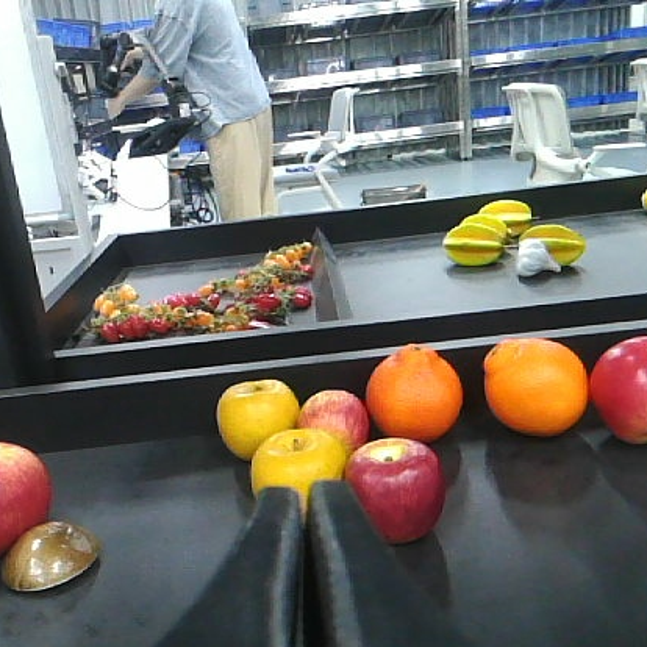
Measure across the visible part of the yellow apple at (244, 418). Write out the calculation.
True size ≈ 8.2 cm
Opposite edges: (220, 437), (287, 386)
Apparent size = √((287 - 220)² + (437 - 386)²) = 84 px
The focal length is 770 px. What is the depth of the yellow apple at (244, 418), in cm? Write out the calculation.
Depth = focal length · true size / apparent size = 770 · 8.2 / 84 = 75.2 cm
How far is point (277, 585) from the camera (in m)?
0.086
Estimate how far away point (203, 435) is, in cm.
83.5
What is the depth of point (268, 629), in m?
0.077
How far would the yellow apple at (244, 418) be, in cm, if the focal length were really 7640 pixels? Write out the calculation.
Depth = focal length · true size / apparent size = 7640 · 8.2 / 84 = 745.8 cm
